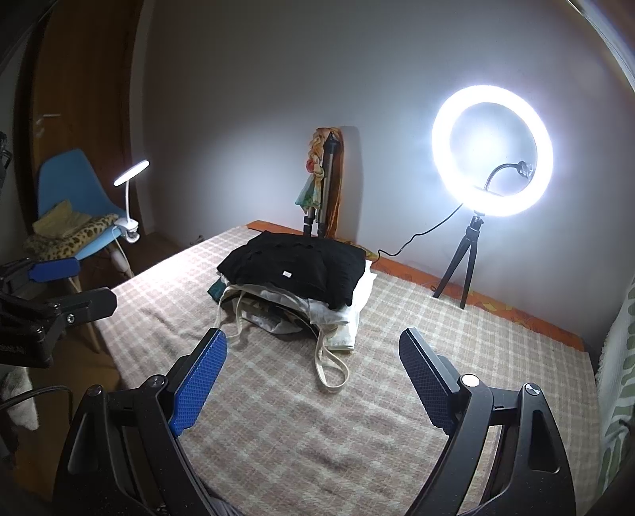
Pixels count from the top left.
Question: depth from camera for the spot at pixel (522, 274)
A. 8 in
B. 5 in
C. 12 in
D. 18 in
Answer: D

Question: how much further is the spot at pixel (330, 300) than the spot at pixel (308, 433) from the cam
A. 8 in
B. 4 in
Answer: B

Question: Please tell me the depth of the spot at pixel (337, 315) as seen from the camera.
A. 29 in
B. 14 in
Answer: B

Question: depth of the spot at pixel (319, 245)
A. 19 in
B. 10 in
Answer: A

